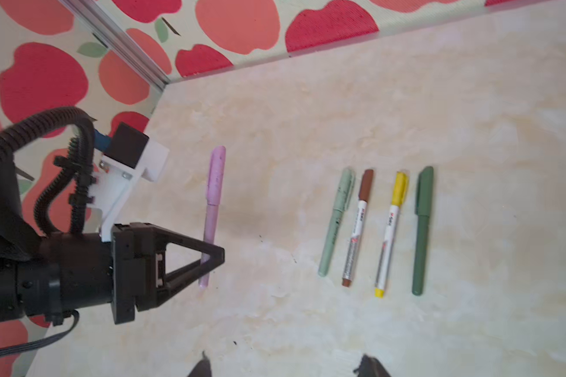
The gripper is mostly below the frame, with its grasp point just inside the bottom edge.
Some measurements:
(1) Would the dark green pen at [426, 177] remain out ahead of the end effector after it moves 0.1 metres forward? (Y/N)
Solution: Y
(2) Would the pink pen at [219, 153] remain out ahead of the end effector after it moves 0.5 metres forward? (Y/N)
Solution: N
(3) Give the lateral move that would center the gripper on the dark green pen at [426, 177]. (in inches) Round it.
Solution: 6 inches to the right
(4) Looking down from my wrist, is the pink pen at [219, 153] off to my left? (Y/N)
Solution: Y
